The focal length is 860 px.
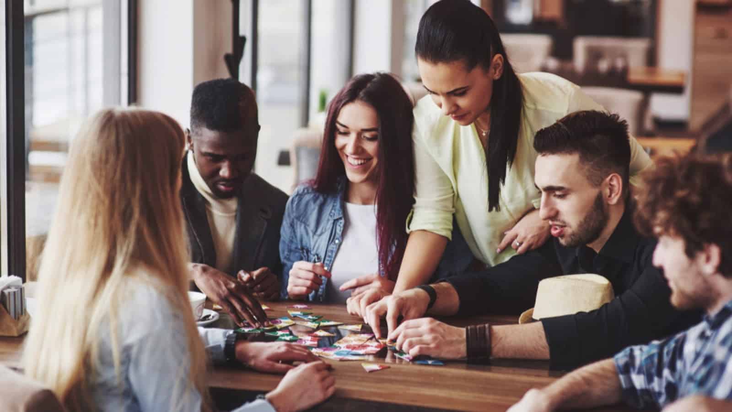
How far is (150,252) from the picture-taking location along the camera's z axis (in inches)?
63.8

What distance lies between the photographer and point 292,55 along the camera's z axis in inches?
239

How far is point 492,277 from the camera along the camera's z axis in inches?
98.6

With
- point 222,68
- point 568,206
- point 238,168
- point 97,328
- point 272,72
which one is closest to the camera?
point 97,328

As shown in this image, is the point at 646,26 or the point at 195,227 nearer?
the point at 195,227

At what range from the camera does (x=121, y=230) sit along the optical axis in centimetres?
161

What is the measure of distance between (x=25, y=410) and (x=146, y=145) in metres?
0.51

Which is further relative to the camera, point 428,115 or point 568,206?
point 428,115

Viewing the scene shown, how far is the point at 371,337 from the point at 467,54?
0.84m

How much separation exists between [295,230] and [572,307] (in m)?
1.11

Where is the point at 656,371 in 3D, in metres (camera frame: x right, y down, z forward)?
(0.57, 0.32, 1.69)

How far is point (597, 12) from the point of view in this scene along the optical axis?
11.8 metres

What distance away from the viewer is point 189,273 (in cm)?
174

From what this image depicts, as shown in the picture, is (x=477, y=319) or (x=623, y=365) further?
(x=477, y=319)

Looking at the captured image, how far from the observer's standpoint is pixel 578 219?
2.24 metres

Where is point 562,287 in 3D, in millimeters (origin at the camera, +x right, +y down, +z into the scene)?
(481, 200, 2113)

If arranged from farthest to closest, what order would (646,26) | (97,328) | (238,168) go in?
(646,26), (238,168), (97,328)

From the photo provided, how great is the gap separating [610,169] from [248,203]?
122 cm

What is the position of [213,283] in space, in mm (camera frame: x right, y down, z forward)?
(-423, 215, 2393)

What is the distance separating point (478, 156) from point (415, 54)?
14.9 inches

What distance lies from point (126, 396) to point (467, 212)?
143cm

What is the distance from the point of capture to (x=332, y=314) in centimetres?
240

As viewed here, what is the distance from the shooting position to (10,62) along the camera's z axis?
266 cm
